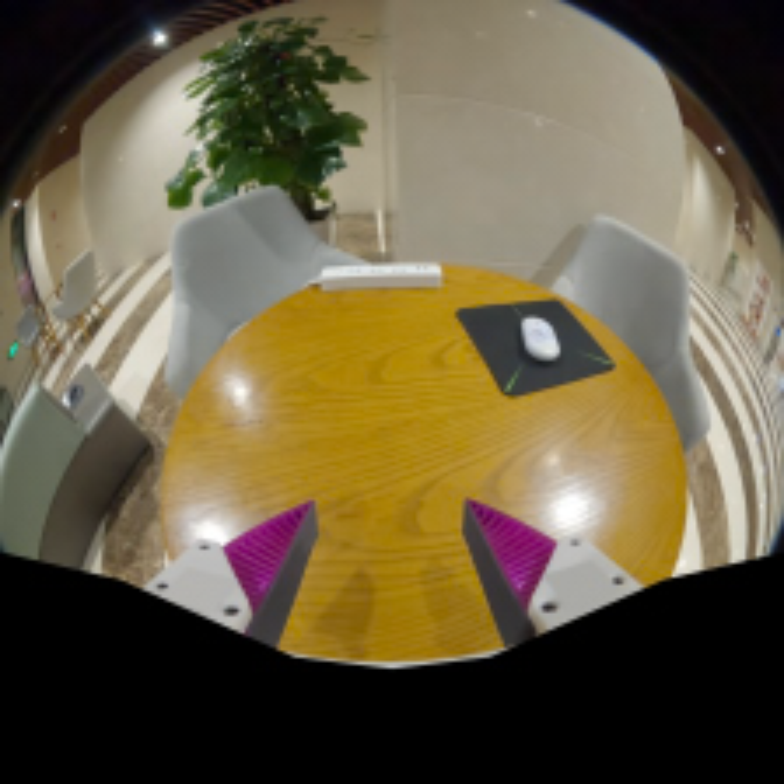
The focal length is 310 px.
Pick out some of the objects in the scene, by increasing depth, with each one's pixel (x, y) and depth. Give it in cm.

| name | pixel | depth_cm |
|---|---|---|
| white computer mouse | [540, 341] | 43.3 |
| black mouse pad | [491, 330] | 48.4 |
| white power strip | [390, 274] | 55.6 |
| gray chair | [232, 260] | 92.5 |

